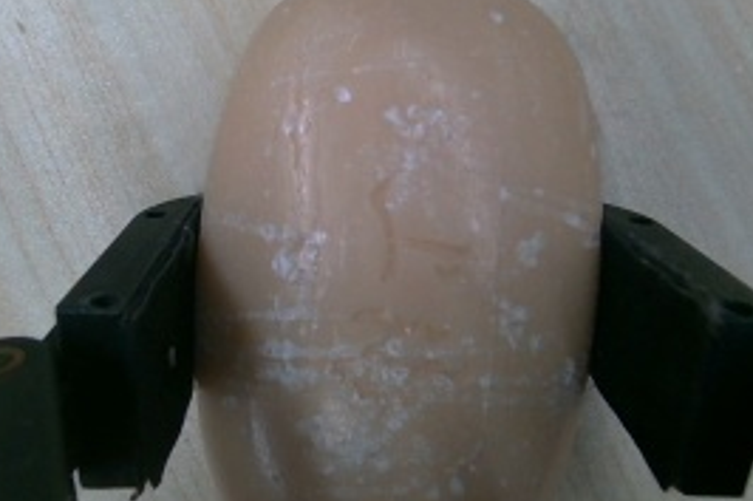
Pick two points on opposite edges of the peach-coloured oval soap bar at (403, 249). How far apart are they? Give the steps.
Real size: about 5.1 cm
Edge pixels: (202, 249), (595, 249)
Size in pixels = 595 - 202 = 393 px
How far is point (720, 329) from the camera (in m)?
0.06
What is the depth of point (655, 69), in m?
0.11
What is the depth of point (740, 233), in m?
0.11
